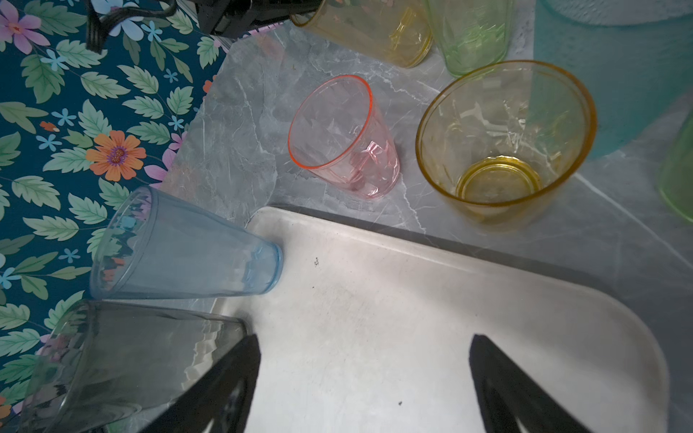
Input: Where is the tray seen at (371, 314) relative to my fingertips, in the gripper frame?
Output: Right: 0.012 m, down: 0.090 m, forward: 0.093 m.
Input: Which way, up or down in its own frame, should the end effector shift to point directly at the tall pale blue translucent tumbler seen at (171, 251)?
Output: Down.
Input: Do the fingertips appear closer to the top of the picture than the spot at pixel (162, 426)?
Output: Yes.
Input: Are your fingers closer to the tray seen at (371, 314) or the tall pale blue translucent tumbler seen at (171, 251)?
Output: The tray.
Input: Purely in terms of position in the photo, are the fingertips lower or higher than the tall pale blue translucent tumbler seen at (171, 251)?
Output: Lower.
